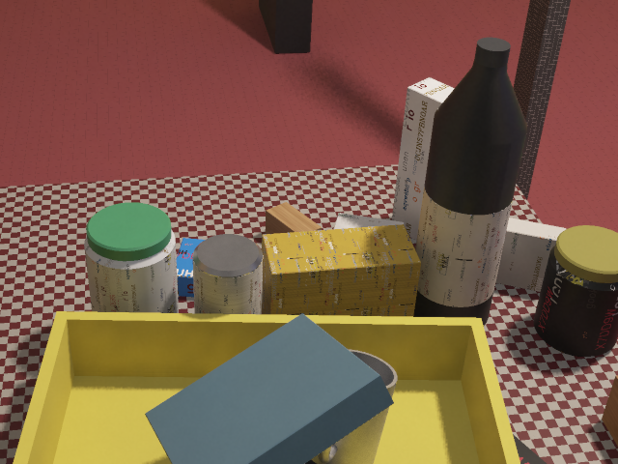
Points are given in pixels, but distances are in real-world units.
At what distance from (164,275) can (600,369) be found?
0.450 meters

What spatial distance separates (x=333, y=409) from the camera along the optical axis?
2.215 ft

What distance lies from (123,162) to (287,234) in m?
1.553

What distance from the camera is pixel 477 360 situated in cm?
85.9

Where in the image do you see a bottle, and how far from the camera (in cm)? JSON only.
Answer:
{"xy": [469, 188], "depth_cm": 88.2}

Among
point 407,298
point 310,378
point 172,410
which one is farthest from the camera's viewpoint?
point 407,298

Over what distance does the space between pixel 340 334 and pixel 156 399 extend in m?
0.184

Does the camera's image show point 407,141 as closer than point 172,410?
No

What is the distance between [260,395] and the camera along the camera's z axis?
732 mm

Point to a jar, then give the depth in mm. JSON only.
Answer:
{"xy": [131, 260], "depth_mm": 864}

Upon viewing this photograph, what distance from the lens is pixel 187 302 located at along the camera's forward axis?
3.326 feet

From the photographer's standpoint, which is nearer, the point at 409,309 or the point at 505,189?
the point at 505,189

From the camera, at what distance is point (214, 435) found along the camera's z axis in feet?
2.329

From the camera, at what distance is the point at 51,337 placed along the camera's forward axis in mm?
846

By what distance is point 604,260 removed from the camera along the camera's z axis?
3.016 feet

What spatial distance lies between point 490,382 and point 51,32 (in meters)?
2.560

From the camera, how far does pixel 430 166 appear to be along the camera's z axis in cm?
90.8

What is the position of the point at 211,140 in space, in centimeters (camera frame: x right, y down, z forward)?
(-26.2, -24.7, 253.6)

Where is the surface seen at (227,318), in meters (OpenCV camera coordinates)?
(-0.076, 0.081, 0.878)
